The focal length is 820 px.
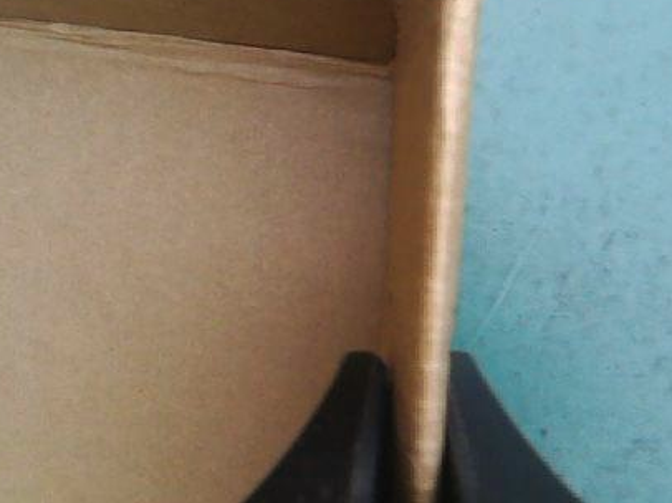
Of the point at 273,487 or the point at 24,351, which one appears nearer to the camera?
the point at 273,487

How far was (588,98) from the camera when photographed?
0.173 meters

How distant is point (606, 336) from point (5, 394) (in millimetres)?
125

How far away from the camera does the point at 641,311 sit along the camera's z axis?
0.175 metres

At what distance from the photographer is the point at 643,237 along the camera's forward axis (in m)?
0.174

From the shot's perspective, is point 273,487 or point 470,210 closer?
point 273,487

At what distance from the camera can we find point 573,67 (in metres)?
0.172

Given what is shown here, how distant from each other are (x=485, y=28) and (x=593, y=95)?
1.08 inches

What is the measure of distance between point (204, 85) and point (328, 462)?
0.317 feet

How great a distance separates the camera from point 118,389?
173mm

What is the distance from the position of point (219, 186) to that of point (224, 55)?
0.026 metres

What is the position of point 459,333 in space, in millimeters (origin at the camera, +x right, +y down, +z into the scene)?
(27, 18, 178)

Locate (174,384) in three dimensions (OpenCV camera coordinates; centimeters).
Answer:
(-3.3, 2.7, 17.3)

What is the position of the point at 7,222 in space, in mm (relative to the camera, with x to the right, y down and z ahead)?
(-66, -6, 170)

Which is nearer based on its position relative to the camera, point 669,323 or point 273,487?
point 273,487

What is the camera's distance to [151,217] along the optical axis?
0.553ft

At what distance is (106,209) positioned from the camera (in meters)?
0.169

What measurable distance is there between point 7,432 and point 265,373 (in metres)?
0.052

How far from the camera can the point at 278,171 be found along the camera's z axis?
0.549 feet

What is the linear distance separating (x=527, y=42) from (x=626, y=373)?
75 mm

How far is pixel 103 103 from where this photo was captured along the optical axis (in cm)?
16.6
